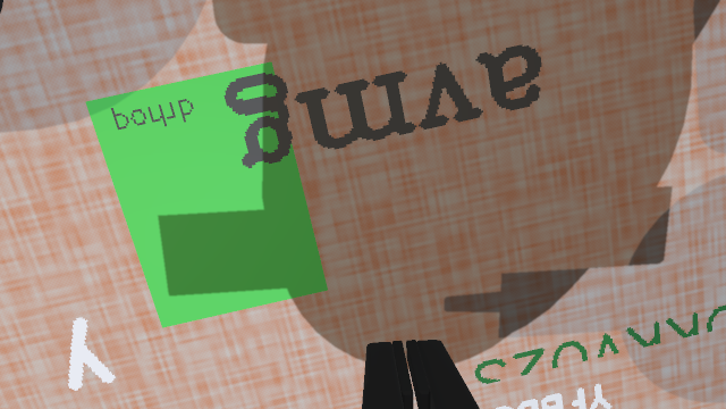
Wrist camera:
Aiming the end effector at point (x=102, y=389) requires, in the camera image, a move down.
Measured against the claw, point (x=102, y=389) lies left.
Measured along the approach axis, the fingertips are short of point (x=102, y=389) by 0.018 m.
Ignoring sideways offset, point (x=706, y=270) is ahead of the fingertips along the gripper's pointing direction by 0.025 m.
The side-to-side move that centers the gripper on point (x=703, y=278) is 0.090 m right.
